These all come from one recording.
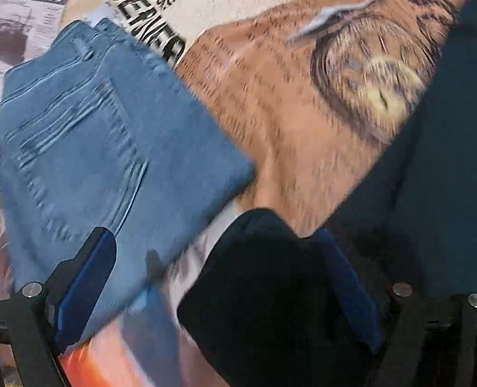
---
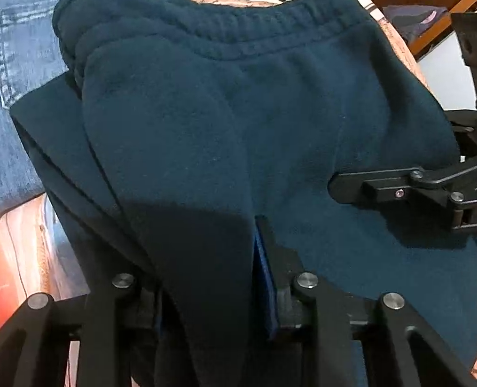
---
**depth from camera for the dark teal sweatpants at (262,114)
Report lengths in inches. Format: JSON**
{"answer_in": 5.0}

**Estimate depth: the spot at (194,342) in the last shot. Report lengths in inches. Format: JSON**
{"answer_in": 3.1}

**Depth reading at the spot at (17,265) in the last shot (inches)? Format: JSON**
{"answer_in": 5.7}

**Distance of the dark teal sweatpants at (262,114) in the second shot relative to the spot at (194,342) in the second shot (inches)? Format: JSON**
{"answer_in": 3.9}

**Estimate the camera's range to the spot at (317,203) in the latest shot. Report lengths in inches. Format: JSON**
{"answer_in": 5.5}

